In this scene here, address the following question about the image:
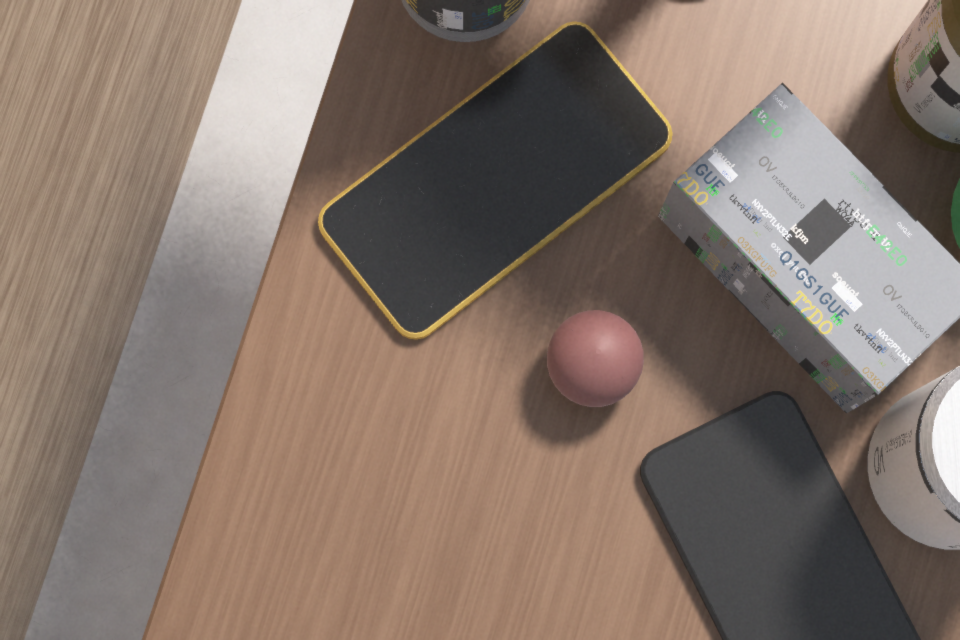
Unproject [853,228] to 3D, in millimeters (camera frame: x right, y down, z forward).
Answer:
(157, -39, 821)

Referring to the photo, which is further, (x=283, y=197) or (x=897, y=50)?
(x=283, y=197)

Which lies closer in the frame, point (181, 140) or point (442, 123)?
point (442, 123)

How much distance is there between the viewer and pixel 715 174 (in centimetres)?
82.5

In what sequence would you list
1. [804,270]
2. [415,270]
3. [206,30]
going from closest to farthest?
[804,270], [415,270], [206,30]

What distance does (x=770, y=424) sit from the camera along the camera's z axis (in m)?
0.870

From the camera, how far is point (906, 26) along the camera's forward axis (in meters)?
0.909

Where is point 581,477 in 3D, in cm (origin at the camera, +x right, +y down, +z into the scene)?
(4.6, 7.1, 87.4)

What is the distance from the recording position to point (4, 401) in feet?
4.710

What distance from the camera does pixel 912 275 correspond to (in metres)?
0.818

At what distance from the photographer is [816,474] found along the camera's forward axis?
0.867 metres

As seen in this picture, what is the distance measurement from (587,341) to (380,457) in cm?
11.0

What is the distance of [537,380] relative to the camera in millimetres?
881

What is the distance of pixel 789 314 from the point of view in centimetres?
83.2

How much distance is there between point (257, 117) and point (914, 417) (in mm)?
1118

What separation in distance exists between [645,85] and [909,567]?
9.83 inches

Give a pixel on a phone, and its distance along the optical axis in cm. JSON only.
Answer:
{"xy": [494, 180], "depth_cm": 88.7}

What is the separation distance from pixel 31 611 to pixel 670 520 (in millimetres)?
1007
